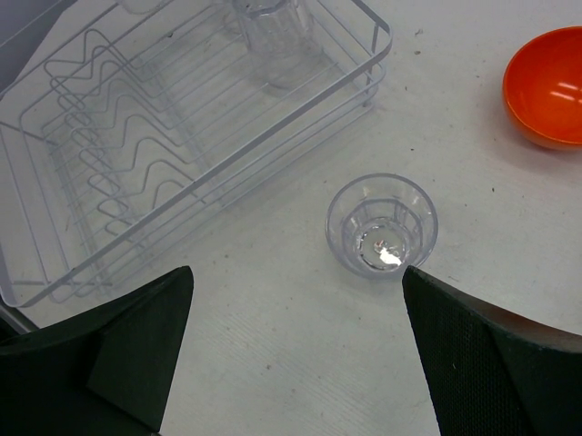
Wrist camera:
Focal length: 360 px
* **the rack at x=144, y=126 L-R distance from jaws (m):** 0.201 to the left
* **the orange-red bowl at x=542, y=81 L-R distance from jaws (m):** 0.224 to the right
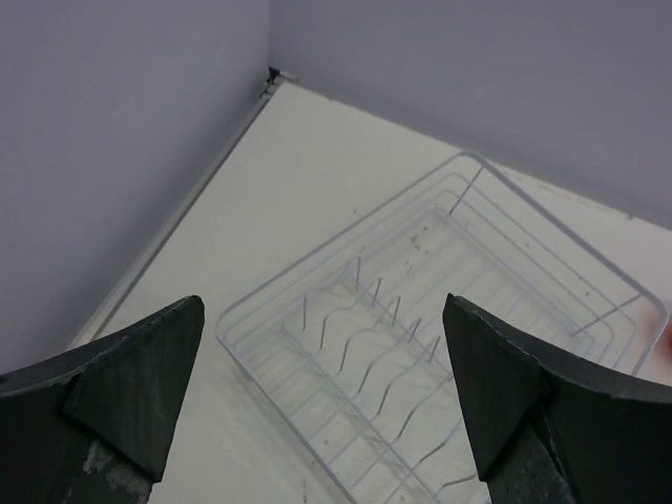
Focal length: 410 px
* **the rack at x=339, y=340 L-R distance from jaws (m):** 0.006 to the right
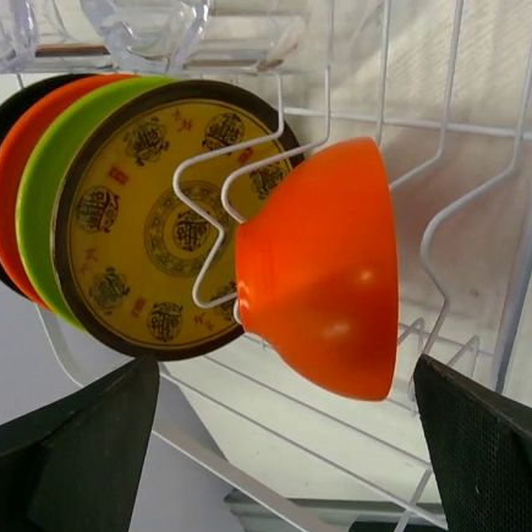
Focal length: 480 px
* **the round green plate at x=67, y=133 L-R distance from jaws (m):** 0.100 to the left
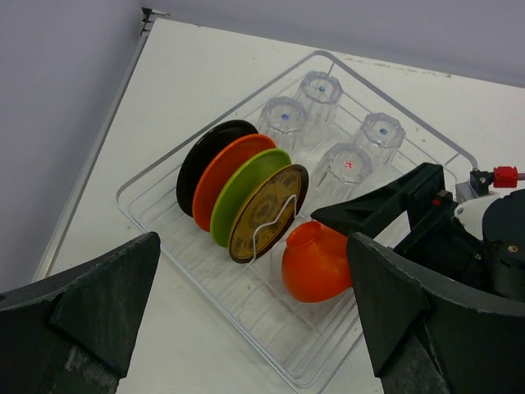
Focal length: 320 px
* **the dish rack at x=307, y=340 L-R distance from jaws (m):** 0.062 to the right
